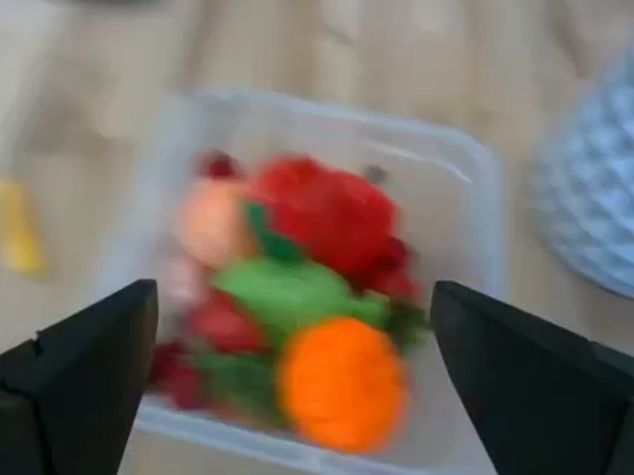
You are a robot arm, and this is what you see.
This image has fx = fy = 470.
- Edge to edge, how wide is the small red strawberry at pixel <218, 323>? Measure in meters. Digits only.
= 0.022
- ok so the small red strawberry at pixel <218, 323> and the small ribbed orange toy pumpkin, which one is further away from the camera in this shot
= small red strawberry
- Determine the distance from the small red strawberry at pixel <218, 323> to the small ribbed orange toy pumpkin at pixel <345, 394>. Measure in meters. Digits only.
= 0.067
